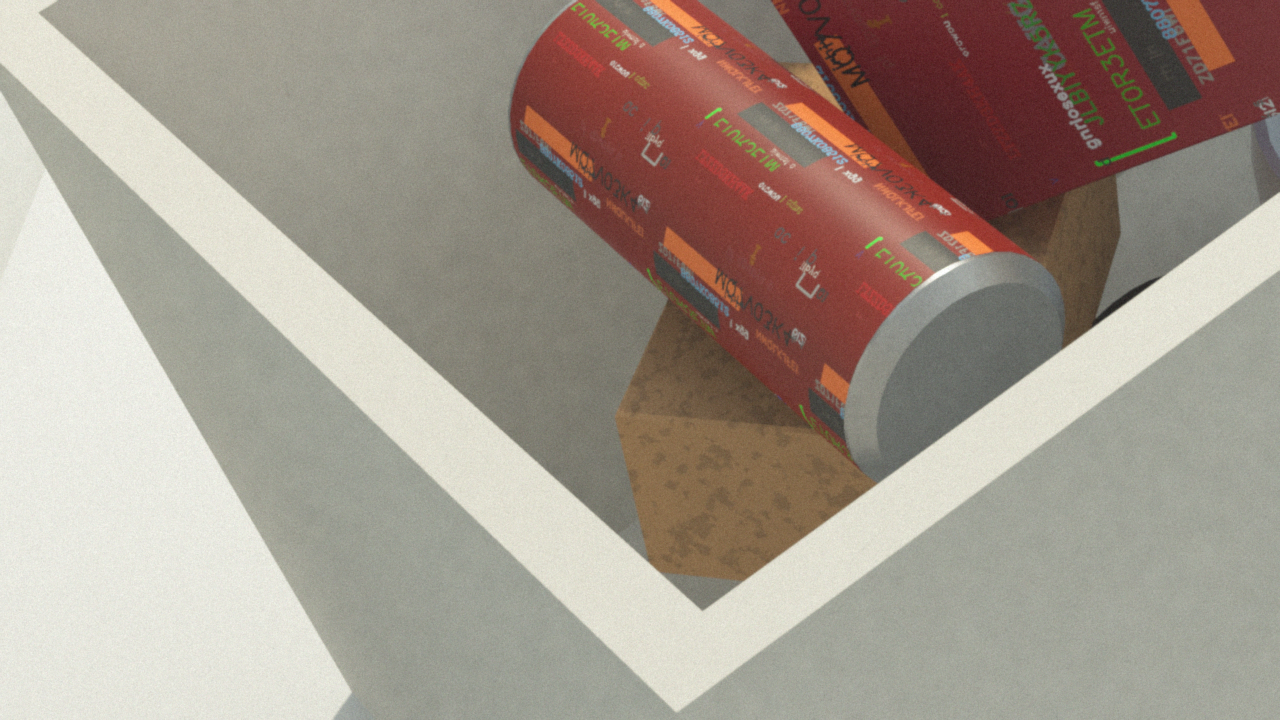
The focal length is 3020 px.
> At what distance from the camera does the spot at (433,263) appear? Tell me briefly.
The depth is 73 cm.
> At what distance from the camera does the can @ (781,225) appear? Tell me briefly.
The depth is 59 cm.
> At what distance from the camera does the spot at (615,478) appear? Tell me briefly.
The depth is 79 cm.
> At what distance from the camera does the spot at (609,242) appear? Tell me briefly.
The depth is 64 cm.
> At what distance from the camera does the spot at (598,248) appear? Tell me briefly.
The depth is 75 cm.
